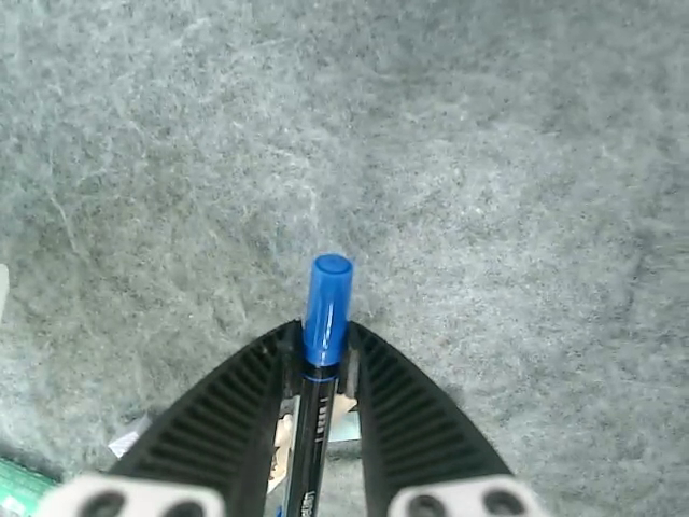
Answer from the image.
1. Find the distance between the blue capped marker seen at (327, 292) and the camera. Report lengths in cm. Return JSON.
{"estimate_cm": 11.9}
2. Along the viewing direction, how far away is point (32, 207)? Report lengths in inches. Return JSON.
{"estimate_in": 8.2}
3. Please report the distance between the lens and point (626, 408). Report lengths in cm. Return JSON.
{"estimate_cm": 20.8}
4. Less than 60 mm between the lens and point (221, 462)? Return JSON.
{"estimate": false}
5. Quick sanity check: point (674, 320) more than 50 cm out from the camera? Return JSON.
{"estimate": false}
